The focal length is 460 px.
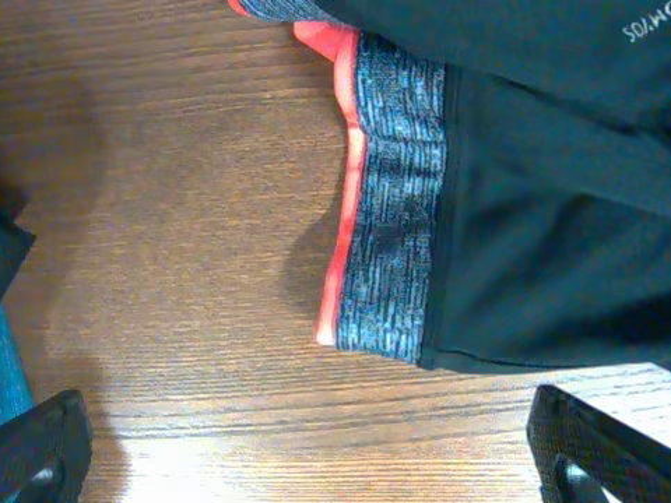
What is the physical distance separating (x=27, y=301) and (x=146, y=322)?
0.223 feet

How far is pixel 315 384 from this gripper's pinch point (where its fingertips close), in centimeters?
13.2

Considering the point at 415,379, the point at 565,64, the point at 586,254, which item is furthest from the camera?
the point at 415,379

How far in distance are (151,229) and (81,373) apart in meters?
0.09

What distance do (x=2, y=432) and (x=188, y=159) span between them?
171mm

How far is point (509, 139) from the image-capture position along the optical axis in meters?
0.19

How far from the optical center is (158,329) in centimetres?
22.8

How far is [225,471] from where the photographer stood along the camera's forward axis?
0.23 metres

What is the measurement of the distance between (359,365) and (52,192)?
0.595 ft

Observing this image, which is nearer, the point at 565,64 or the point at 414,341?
the point at 565,64

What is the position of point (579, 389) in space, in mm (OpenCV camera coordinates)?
(112, 63, 213)

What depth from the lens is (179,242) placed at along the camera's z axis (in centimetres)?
22.5

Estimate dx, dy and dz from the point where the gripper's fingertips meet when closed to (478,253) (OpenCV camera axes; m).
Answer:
(0.066, -0.033, 0.099)

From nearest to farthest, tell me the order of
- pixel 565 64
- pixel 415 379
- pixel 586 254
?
pixel 565 64 < pixel 586 254 < pixel 415 379

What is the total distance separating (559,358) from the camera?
7.66 inches

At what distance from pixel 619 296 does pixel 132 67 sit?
24.8cm

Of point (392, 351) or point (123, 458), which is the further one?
point (123, 458)

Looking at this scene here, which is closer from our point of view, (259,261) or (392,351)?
(392,351)

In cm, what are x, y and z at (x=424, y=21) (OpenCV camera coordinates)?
(3.0, -7.8, 15.6)

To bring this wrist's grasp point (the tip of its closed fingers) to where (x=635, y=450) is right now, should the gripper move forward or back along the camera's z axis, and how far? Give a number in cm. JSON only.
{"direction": "back", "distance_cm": 2.7}

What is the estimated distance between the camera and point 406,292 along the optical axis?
19.4 centimetres

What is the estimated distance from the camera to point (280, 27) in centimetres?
21.6

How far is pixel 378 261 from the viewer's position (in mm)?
197

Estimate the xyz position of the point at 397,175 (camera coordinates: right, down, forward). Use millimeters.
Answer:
(27, -33, 201)

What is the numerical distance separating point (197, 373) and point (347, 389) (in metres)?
0.08

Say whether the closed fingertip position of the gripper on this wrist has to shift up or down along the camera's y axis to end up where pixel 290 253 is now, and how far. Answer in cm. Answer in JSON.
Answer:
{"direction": "up", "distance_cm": 3.3}

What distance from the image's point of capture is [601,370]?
21.2 centimetres
